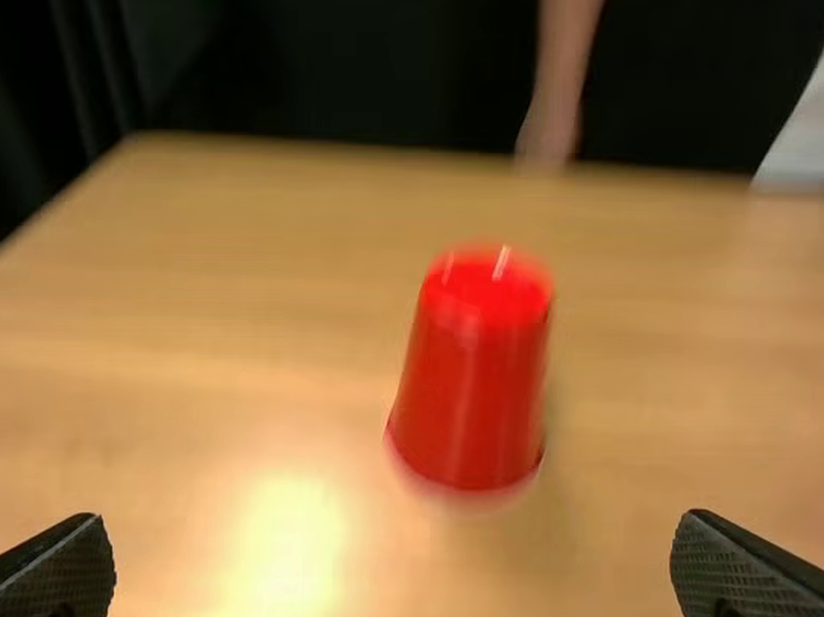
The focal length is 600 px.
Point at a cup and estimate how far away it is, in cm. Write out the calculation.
Pixel: (466, 414)
Endpoints: (404, 365), (543, 372)
Apparent size = sqrt((543 - 404)^2 + (372 - 365)^2) = 139 px
Physical size: about 7.0 cm
Depth = focal length * physical size / apparent size = 600 * 7.0 / 139 = 30.2 cm
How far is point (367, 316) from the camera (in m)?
0.443
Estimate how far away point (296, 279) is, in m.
0.475
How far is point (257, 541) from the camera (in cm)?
30.5
